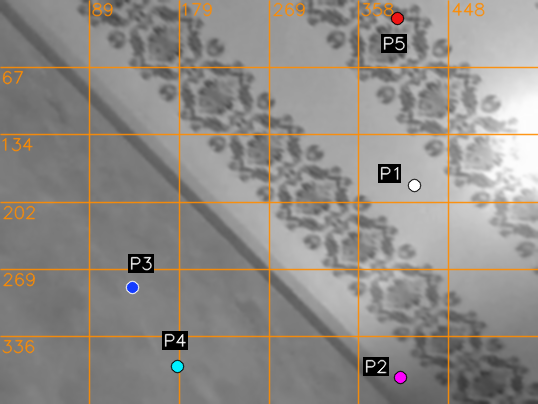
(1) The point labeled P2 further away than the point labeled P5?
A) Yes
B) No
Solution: A
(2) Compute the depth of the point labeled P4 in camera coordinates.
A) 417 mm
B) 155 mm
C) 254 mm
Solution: A
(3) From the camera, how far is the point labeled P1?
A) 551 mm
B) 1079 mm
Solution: A
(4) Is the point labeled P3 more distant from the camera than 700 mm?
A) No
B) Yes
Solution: A
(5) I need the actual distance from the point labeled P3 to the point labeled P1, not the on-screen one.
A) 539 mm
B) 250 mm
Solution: B
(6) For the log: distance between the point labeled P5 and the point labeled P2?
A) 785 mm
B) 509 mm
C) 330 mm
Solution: C
